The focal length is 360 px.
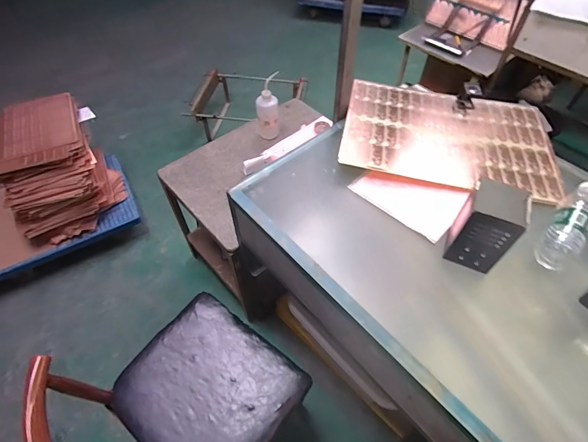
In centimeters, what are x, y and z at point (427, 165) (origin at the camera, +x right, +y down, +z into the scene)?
(30.1, -12.5, 79.9)

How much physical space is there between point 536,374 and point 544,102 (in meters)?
1.656

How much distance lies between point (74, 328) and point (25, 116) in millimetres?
804

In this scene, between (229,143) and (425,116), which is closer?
(425,116)

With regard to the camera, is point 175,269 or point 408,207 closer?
point 408,207

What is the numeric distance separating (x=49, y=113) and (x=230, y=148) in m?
0.738

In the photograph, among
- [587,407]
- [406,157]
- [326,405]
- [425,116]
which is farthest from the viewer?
[326,405]

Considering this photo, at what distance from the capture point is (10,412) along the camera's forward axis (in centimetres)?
114.2

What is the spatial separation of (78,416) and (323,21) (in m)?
2.614

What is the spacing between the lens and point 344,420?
111.2 centimetres

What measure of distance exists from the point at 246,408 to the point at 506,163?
32.35 inches

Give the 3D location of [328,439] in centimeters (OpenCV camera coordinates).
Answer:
(10.7, 67.2, 109.3)

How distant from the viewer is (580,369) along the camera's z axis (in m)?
0.630

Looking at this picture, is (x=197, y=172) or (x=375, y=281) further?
(x=197, y=172)

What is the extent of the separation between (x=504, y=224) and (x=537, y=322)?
25.3 centimetres

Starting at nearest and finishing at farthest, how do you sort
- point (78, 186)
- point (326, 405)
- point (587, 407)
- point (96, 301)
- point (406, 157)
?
point (587, 407) < point (406, 157) < point (326, 405) < point (78, 186) < point (96, 301)

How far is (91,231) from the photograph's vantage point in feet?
4.650

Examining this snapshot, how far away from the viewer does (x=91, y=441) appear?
3.630 ft

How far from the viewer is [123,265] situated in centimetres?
149.9

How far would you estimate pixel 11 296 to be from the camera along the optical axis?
141.9 cm

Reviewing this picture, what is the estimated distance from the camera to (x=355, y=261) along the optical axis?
83.8 cm

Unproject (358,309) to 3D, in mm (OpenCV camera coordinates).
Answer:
(114, 155, 626)

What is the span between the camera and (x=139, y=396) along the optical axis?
2.732ft
